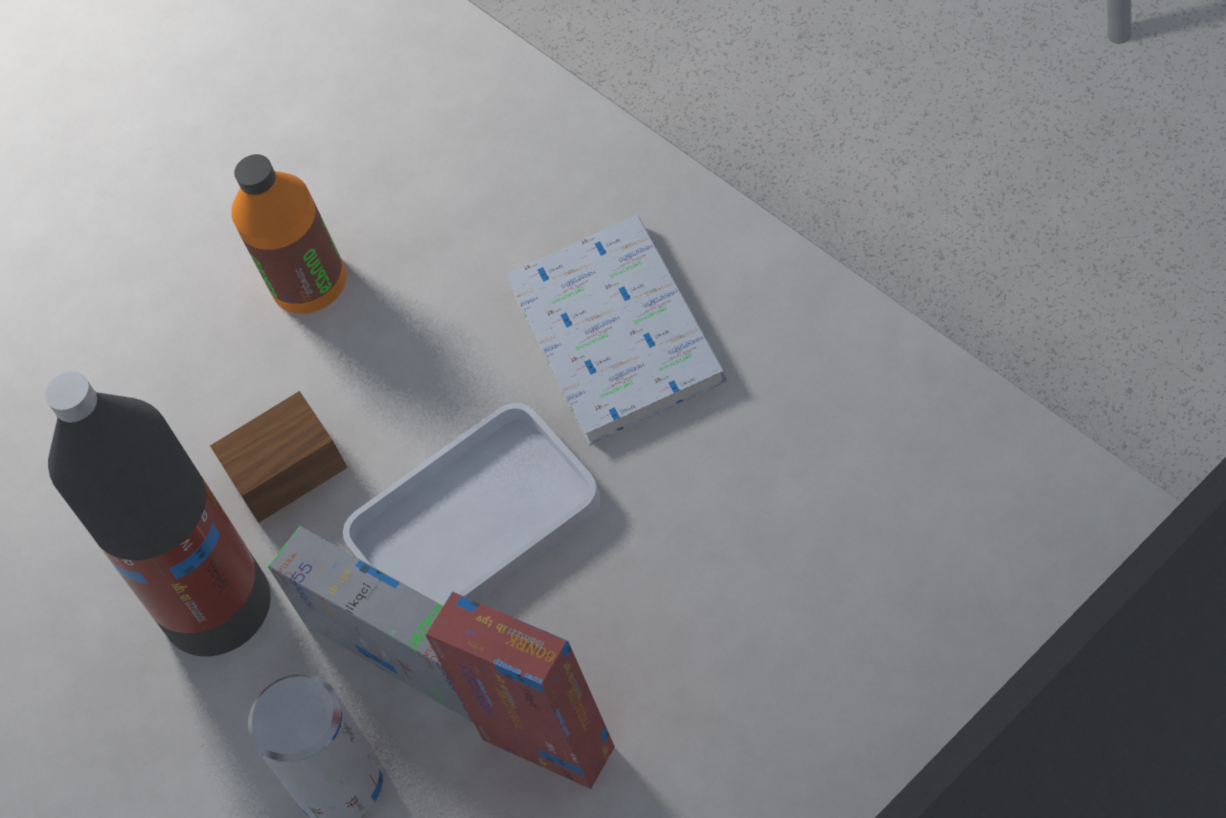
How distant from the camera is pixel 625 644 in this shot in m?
1.782

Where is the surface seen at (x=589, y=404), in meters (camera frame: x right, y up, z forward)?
(-0.018, 0.003, 1.879)

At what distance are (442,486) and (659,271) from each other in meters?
0.246

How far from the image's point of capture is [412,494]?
188.1 cm

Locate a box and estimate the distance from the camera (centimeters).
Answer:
(364,612), 172.5 centimeters

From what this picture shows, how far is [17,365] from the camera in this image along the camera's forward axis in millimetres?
2024

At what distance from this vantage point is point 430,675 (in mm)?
1732

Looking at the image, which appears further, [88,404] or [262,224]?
[262,224]

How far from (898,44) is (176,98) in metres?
1.074

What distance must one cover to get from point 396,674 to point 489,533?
13.4 cm

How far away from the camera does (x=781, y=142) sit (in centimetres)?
287.4

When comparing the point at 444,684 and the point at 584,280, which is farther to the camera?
the point at 584,280

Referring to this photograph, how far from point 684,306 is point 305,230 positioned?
12.08 inches

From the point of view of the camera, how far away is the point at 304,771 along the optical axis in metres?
1.662

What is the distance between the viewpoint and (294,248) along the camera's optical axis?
1.927m

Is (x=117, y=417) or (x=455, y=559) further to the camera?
(x=455, y=559)

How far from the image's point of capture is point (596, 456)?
187.2 centimetres

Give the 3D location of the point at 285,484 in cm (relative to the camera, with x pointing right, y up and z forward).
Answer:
(-25.4, -5.8, 188.1)

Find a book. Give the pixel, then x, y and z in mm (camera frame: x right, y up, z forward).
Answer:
(615, 329), at (2, 63, 1912)
